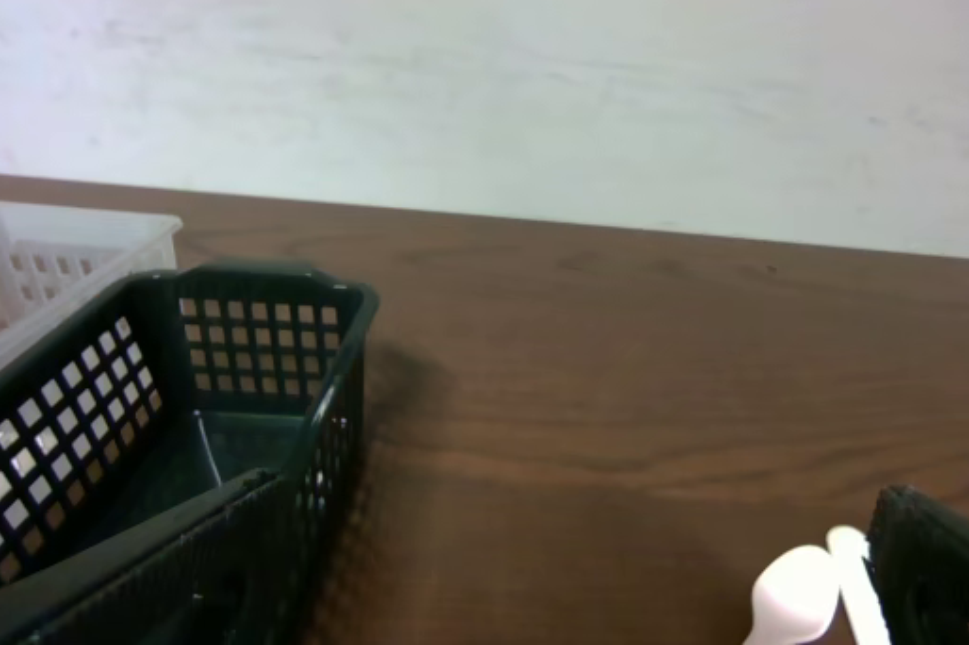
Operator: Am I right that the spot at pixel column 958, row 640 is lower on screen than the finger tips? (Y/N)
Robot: Y.
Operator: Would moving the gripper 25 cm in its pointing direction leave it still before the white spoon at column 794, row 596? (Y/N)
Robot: N
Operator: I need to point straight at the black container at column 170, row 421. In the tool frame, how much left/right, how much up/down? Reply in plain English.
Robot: The in-plane displacement from the gripper axis to the black container at column 170, row 421 amounts to 21.9 cm left and 12.2 cm down.
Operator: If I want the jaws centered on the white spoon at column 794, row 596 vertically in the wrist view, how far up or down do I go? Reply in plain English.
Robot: The TCP, moving up or down in the tool frame to center on the white spoon at column 794, row 596, needs to go 16.0 cm down.
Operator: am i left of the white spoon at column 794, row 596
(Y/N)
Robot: Y
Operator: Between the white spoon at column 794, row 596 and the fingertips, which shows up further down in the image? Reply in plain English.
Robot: In the image, the white spoon at column 794, row 596 appears further down.
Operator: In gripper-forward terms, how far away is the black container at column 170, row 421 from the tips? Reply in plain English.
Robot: Projected onto the approach axis, the distance from the fingertips to the black container comes to 19.6 cm.
